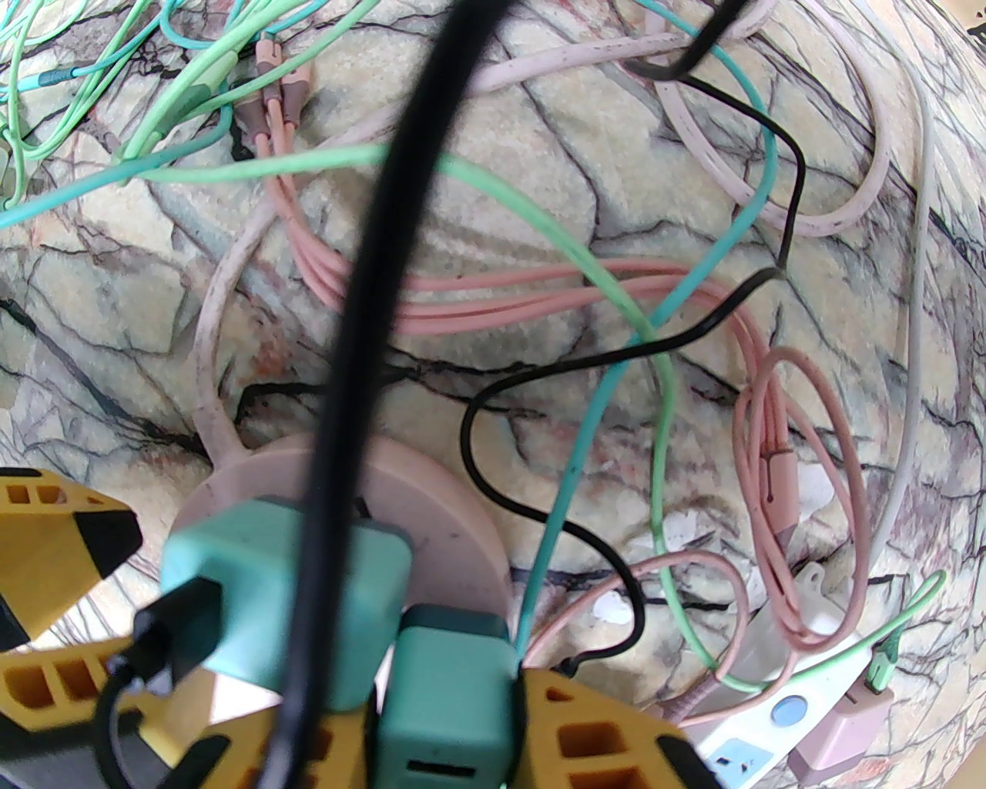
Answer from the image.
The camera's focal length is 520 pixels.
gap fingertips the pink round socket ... 2.6 centimetres
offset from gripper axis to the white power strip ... 9.9 centimetres right, 7.5 centimetres down
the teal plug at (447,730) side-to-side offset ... 0.2 centimetres left
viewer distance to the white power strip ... 12.0 centimetres
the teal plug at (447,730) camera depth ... 6.7 centimetres
